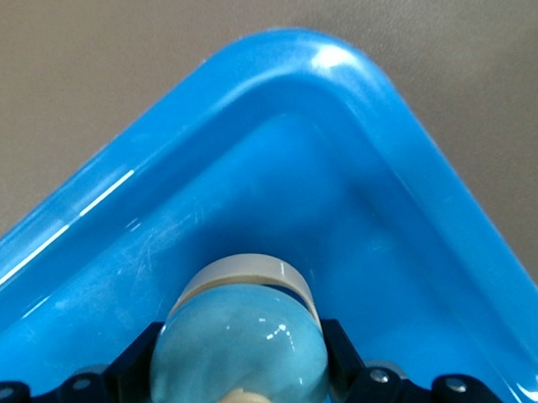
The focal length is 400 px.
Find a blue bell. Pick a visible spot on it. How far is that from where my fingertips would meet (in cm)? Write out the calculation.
Where the fingertips would meet: pixel (243, 334), depth ~ 16.4 cm
Blue bell: pixel (241, 348), depth ~ 11.2 cm
Forward = object depth - fingertip depth = 11.2 - 16.4 = -5.2 cm
Right of the fingertips ~ 0.3 cm
Down from the fingertips ~ -1.5 cm
Total distance = sqrt(forward**2 + right**2 + down**2) = sqrt((-5.2)**2 + 0.3**2 + (-1.5)**2) = 5.4 cm
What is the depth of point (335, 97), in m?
0.116
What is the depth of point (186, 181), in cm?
14.8
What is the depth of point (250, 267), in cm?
13.6
